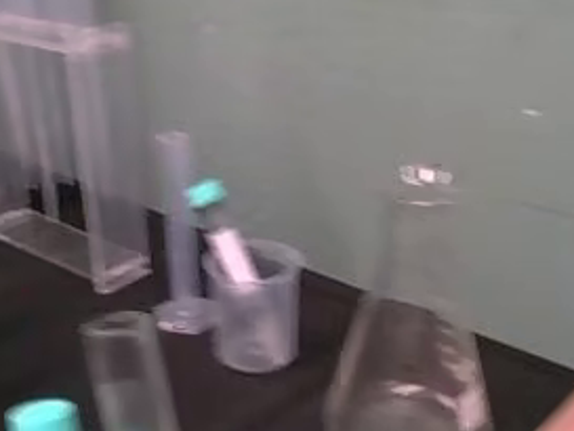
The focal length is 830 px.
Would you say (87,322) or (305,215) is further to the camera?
(305,215)

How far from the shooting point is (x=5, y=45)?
629 mm

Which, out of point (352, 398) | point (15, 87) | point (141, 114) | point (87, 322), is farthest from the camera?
point (141, 114)

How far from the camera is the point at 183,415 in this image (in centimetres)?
47.5

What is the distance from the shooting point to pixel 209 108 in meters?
1.030

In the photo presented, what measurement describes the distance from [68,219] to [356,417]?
14.27 inches

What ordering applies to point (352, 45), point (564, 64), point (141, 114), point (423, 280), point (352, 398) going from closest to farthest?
point (423, 280) < point (352, 398) < point (564, 64) < point (352, 45) < point (141, 114)

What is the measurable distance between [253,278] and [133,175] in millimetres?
155

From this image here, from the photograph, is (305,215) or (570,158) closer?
(570,158)

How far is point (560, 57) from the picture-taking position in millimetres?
723

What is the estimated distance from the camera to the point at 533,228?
794mm

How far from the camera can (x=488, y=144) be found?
2.602 ft

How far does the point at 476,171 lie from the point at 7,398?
502mm

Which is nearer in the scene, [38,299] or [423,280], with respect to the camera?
[423,280]

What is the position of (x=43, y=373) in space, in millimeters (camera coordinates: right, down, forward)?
(-154, 100, 510)

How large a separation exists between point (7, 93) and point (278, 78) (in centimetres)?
36.1

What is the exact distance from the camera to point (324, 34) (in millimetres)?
876

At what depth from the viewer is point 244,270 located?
1.617 feet

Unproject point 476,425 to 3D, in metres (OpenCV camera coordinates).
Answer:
(0.094, 0.106, 0.422)

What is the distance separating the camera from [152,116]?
1108 mm

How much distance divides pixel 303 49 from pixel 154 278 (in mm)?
379

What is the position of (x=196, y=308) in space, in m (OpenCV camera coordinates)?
(-0.063, 0.064, 0.565)

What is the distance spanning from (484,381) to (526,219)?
0.329 meters
